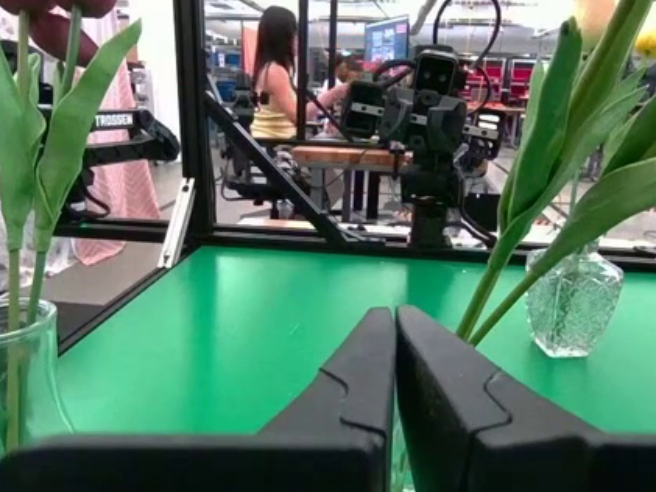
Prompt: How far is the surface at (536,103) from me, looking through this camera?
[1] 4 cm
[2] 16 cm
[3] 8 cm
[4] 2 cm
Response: 2

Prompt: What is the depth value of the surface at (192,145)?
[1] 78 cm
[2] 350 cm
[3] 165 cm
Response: 1

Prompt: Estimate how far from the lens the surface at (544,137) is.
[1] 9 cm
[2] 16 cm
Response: 2

